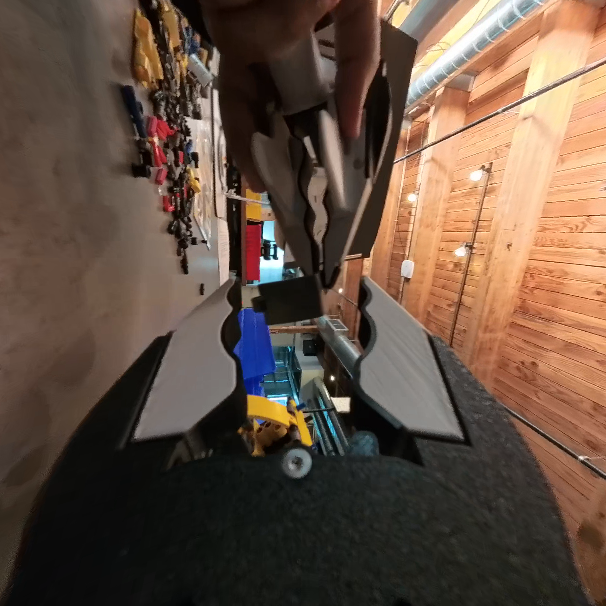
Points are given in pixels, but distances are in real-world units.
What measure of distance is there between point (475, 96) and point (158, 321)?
4.415 m

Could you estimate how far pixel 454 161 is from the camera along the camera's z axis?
3350 millimetres

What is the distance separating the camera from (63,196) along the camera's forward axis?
9.2cm

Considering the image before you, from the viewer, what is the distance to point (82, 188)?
4.02 inches

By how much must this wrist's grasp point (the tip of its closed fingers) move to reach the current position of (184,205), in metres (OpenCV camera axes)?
(-0.109, -0.075, 0.082)

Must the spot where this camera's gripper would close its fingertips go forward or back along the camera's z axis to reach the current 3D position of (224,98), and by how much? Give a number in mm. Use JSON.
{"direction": "back", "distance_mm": 26}

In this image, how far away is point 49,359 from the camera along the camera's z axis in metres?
0.086

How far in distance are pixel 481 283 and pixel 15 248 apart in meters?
3.144

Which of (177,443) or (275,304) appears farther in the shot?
(275,304)

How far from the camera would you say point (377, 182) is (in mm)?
612

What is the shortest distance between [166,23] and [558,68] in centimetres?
333.0

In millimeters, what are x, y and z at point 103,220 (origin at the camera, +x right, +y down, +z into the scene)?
(-92, -38, 117)

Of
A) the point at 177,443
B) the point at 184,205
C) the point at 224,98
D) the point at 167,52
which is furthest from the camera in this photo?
the point at 184,205

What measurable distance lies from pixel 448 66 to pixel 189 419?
3670 millimetres

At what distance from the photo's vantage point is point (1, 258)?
0.069 m

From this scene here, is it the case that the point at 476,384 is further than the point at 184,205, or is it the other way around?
the point at 184,205

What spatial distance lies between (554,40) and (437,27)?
1.427 metres

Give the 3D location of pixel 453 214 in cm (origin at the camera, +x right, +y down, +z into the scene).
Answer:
(201.6, -118.5, 341.5)

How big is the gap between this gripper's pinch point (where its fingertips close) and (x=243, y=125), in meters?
0.085

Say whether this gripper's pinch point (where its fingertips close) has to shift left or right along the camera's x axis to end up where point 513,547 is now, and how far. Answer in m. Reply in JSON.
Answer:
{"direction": "right", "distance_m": 0.035}

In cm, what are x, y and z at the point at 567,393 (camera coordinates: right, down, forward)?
(225.8, 77.0, 217.2)

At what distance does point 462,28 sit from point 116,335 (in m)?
4.386

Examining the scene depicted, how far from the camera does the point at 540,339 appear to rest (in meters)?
2.378

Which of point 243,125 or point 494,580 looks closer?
point 494,580

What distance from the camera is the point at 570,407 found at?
7.054 feet

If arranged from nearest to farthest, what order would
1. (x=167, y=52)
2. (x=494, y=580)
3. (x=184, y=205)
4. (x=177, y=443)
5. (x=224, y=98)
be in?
(x=494, y=580)
(x=177, y=443)
(x=224, y=98)
(x=167, y=52)
(x=184, y=205)

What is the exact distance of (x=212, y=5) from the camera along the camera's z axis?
97mm
